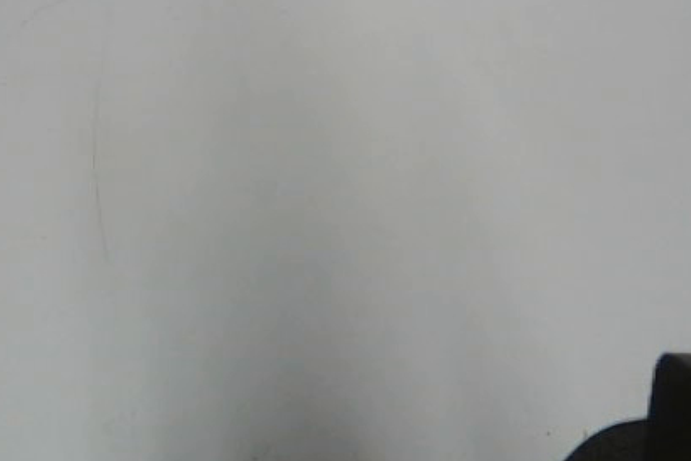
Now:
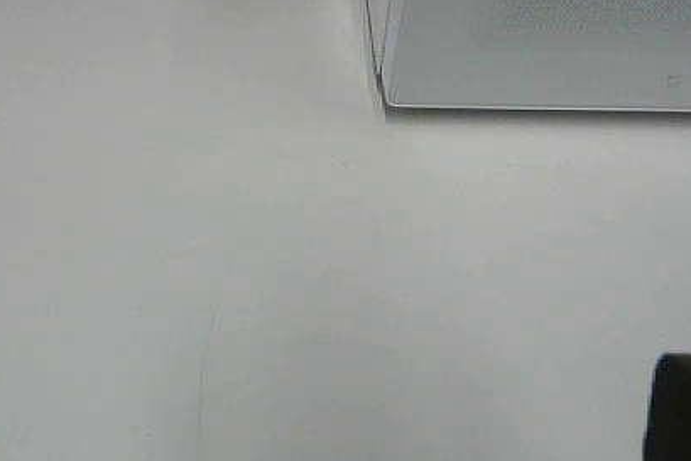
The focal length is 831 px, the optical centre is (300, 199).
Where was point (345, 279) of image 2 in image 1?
[258, 26]
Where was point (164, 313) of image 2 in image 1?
[43, 93]
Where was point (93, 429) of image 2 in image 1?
out of view
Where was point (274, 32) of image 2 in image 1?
out of view
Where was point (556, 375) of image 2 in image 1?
[505, 117]
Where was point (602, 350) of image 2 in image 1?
[556, 81]
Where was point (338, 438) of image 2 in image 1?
[267, 221]
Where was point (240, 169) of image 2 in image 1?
out of view
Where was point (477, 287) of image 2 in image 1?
[414, 19]
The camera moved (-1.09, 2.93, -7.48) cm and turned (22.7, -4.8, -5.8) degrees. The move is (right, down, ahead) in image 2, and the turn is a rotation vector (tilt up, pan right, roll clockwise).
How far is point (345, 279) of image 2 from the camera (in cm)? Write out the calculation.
In image 1: (258, 26)
Lens distortion: small
With the camera's turn undone = (258, 26) rotated by (-22.7, 4.8, 5.8) degrees = (329, 359)
Disparity in y = 359 - 279 = 80 px
Pixels from centre = 359 - 199 = 160 px
Depth = (focal length · move down - pixels from centre · move ahead) / disparity = (831 · 2.93 - 160 · (-7.48)) / 80 = (2434.83 - (-1196.8)) / 80 = 3631.63 / 80 = 45.4 cm
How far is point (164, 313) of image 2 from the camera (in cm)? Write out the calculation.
In image 1: (43, 93)
Lens distortion: small
With the camera's turn undone = (43, 93) rotated by (-22.7, 4.8, 5.8) degrees = (108, 404)
Disparity in y = 404 - 313 = 91 px
Pixels from centre = 404 - 199 = 205 px
Depth = (focal length · move down - pixels from centre · move ahead) / disparity = (831 · 2.93 - 205 · (-7.48)) / 91 = (2434.83 - (-1533.4)) / 91 = 3968.23 / 91 = 43.6 cm
